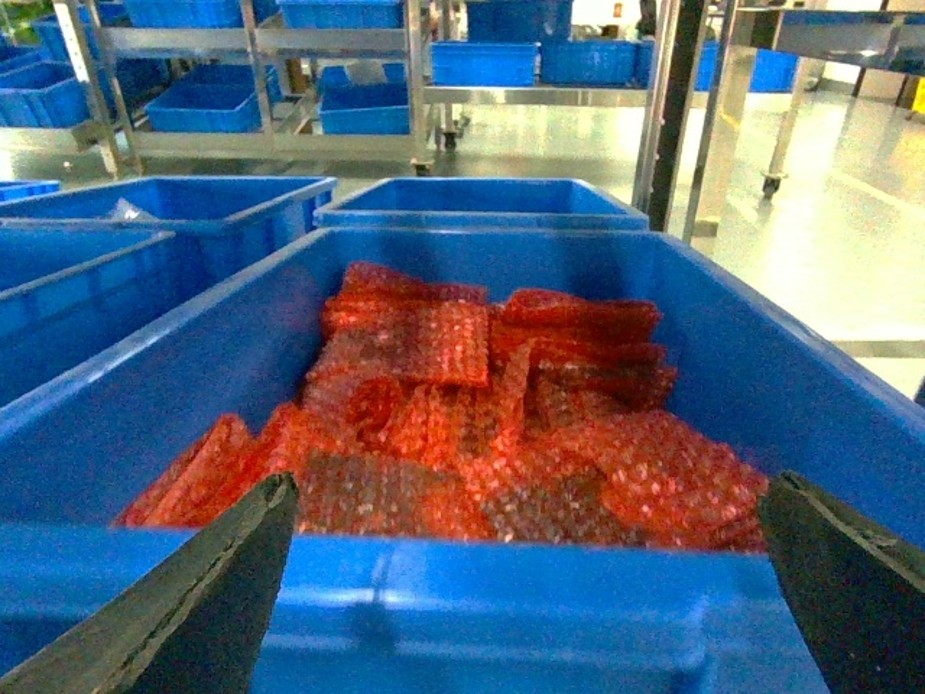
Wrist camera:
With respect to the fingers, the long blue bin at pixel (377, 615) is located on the left.
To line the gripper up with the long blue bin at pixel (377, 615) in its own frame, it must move 4.4 centimetres down.
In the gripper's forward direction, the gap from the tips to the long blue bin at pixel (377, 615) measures 0.6 centimetres.
